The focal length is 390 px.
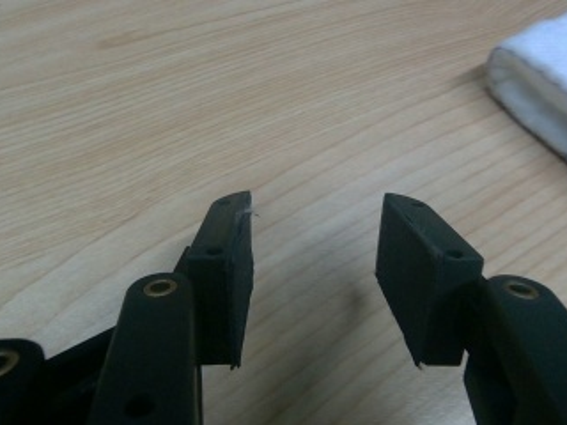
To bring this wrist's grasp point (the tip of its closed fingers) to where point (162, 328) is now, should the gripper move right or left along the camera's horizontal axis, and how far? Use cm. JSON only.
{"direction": "left", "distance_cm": 2.8}

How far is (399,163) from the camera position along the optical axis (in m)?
0.141

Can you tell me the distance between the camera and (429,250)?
7.4 centimetres

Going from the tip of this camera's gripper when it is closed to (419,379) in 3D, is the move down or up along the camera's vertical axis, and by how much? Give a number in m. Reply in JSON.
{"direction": "down", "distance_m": 0.038}

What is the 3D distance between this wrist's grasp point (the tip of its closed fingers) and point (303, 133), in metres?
0.051

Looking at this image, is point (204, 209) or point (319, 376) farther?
point (204, 209)

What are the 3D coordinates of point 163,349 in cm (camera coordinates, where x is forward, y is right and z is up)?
(5.6, -1.8, -2.0)

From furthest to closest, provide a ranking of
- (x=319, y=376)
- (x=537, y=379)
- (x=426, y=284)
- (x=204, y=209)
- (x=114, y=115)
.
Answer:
(x=114, y=115), (x=204, y=209), (x=319, y=376), (x=426, y=284), (x=537, y=379)

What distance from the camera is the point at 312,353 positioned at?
0.351ft

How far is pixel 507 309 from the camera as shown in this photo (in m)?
0.063

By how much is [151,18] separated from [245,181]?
10.6cm

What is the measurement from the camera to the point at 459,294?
0.072 m

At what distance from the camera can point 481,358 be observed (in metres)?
0.069

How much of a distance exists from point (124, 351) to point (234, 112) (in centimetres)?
11.4

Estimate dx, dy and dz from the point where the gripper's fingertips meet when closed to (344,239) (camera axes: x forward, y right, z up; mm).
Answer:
(11, 11, -1)

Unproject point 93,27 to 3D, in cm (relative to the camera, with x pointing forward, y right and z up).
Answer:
(17.8, -8.9, 8.7)

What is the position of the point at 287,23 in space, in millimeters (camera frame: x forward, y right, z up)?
(182, 2, 89)

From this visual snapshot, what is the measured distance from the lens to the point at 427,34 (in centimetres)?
18.0

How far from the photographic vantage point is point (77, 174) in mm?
136

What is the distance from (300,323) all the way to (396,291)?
0.033 meters

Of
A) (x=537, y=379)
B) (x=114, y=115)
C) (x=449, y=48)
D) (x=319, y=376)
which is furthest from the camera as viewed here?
(x=449, y=48)

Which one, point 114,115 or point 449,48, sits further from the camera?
point 449,48

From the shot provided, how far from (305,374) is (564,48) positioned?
0.466 ft

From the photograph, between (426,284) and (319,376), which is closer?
(426,284)

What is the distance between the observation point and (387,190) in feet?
0.442

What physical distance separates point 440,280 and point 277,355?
5.4 cm

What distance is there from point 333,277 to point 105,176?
8.7 centimetres
